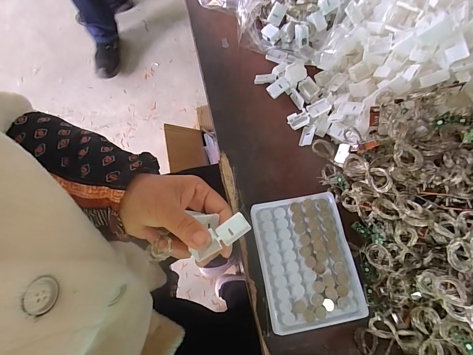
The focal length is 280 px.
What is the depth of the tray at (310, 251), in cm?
30.0
